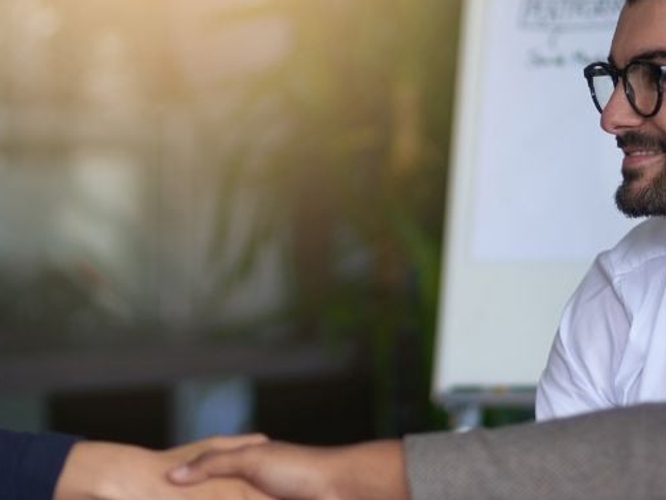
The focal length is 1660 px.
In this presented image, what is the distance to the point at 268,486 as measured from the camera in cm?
161

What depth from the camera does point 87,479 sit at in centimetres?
158

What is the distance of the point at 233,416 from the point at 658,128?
101 inches

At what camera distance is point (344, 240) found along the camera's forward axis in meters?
4.68

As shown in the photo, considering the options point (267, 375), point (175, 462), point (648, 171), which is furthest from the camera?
point (267, 375)

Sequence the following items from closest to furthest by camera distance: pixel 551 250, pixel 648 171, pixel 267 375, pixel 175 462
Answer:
1. pixel 175 462
2. pixel 648 171
3. pixel 551 250
4. pixel 267 375

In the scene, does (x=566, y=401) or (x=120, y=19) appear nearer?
(x=566, y=401)

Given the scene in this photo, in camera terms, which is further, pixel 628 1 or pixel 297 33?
pixel 297 33

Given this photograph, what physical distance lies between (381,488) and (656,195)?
0.78 metres

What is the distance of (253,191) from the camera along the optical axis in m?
4.65

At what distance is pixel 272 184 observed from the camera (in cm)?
465

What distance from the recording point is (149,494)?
64.6 inches

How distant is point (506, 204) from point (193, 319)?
1501 millimetres

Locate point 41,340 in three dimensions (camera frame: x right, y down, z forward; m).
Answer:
(-0.77, 0.24, 4.41)

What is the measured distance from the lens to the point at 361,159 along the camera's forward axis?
180 inches

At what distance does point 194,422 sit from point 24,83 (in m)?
1.02

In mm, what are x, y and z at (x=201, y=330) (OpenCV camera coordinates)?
(-367, 223, 4641)

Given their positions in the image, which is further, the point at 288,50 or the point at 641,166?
the point at 288,50

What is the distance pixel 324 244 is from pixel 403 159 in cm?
43

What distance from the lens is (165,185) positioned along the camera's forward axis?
4691 mm

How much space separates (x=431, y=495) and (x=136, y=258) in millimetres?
3292

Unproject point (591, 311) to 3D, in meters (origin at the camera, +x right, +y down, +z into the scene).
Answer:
(0.34, 0.08, 2.21)

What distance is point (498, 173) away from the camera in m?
3.39
